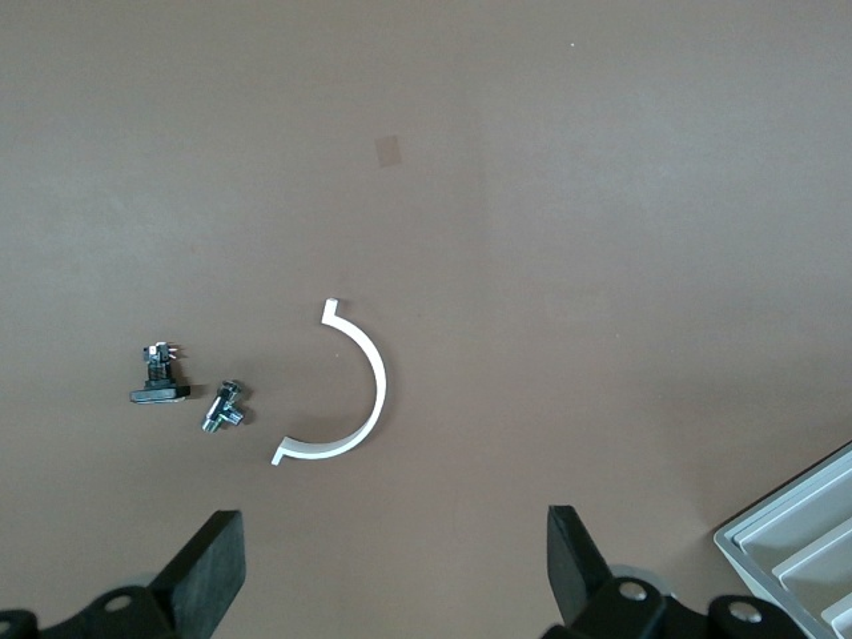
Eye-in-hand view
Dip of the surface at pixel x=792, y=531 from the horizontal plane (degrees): 15
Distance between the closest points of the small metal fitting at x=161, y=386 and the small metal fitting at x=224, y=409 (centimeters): 2.8
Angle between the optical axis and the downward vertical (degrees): 8
